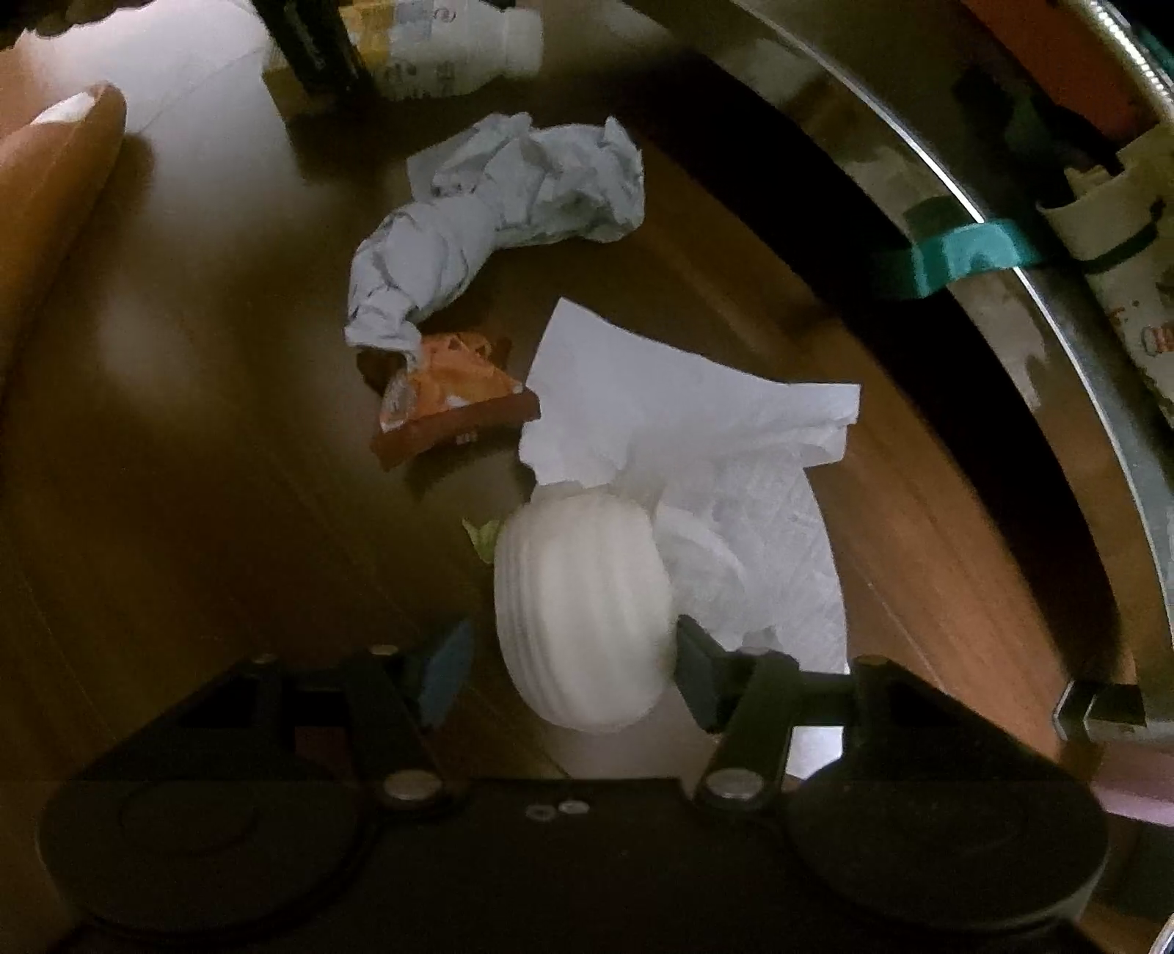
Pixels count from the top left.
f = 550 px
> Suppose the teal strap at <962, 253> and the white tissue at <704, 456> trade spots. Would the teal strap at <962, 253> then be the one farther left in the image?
yes
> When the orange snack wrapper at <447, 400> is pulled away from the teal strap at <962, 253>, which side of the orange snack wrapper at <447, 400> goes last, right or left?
right
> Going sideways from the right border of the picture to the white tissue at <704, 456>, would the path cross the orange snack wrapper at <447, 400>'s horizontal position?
no
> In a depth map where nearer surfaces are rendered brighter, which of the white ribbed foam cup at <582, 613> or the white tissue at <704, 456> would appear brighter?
the white ribbed foam cup
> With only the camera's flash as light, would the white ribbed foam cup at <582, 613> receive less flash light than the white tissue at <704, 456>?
no
